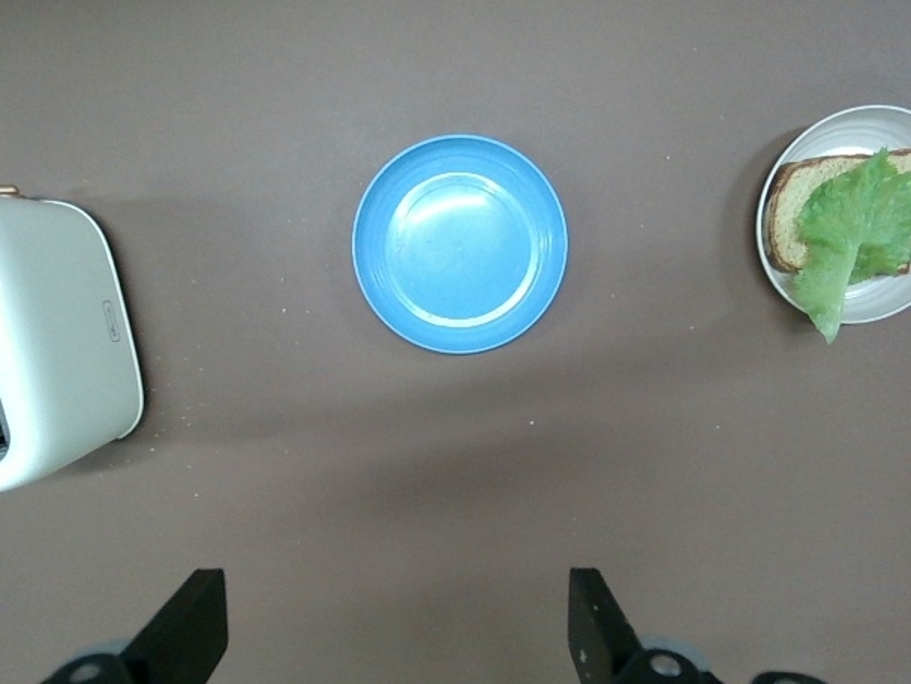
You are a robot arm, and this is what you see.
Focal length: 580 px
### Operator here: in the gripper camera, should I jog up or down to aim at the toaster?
Up.

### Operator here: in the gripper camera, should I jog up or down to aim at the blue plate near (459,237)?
Up.

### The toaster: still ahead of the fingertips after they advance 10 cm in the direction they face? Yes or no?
Yes.

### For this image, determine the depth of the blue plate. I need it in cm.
55.2 cm.

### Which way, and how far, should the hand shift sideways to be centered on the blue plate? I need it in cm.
3.1 cm right.

